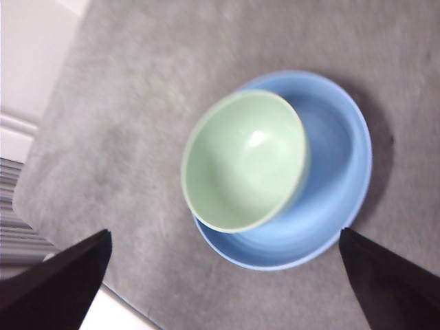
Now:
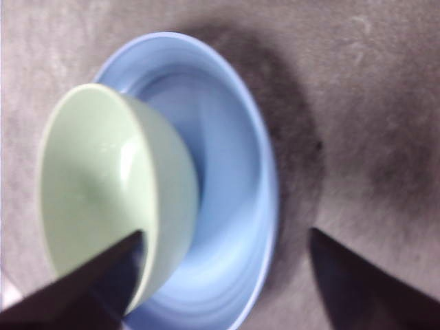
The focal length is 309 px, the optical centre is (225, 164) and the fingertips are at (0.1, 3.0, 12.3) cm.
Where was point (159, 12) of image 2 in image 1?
[277, 65]
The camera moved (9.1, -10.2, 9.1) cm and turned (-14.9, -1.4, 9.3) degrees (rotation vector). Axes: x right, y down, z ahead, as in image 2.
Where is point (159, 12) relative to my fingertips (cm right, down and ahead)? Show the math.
In image 1: (277, 65)
Lens distortion: small
With the camera's turn undone = (277, 65) rotated by (14.9, 1.4, -9.3) degrees = (266, -44)
Parallax in x = 266 − 159 = 107 px
Pixels from centre = 266 − 225 = 41 px
Depth = (focal length × move right − pixels from centre × move ahead) ÷ parallax = (309 × 9.1 − 41 × 9.1) ÷ 107 = (2811.9 − 373.1) ÷ 107 = 2438.8 ÷ 107 = 22.8 cm
Right of the camera = (x − centre x) × depth ÷ focal length = (159 − 225) × 22.8 ÷ 309 = -4.9 cm
Down from the camera = (y − centre y) × depth ÷ focal length = (12 − 164) × 22.8 ÷ 309 = -11.2 cm
From the fingertips = (right, down, depth) − fingertips = (-4.9, -11.2, 22.8) − (0.1, 3.0, 12.3) = (-5.0, -14.2, 10.5) cm
Between the fingers? no
